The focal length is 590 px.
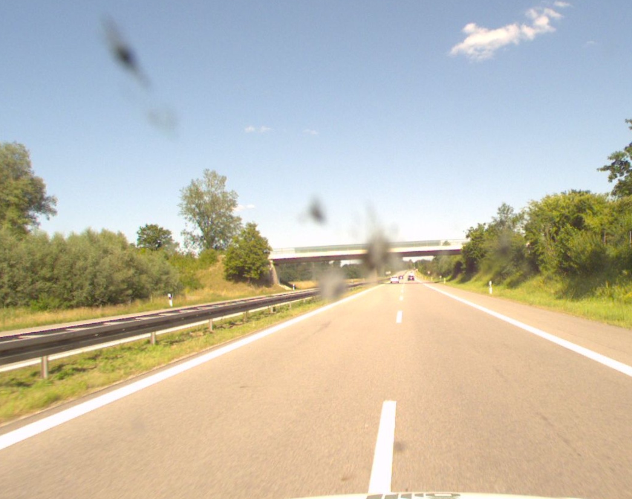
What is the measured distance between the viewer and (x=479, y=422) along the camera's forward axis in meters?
5.67

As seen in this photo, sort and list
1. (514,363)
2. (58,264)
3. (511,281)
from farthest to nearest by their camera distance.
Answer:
(58,264), (511,281), (514,363)

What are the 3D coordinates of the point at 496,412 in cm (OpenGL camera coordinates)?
(201, -176, -613)

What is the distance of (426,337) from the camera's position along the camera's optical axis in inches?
544

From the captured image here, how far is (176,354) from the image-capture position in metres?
12.1

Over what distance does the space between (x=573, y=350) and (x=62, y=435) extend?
28.2 ft

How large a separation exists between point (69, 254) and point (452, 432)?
195ft

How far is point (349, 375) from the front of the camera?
29.2 feet

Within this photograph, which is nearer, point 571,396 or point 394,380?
point 571,396

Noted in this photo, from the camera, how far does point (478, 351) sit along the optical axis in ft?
35.9

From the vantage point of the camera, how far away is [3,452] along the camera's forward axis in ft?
18.7

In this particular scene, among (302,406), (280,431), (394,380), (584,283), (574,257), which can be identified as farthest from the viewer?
(574,257)

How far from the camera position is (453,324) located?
57.0 feet

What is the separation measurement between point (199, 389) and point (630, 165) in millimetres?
23860

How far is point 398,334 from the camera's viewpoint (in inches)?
578

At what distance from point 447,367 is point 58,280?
54567 millimetres

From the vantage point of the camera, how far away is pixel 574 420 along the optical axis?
5.62m

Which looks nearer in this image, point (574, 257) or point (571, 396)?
point (571, 396)

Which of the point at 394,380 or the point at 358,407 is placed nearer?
the point at 358,407

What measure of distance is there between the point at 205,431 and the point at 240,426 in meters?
0.35

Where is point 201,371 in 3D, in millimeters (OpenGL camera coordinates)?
(-1758, -1964, -9843)

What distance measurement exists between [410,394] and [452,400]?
2.21 ft

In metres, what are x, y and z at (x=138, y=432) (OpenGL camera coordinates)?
(-1.72, -1.83, -6.22)
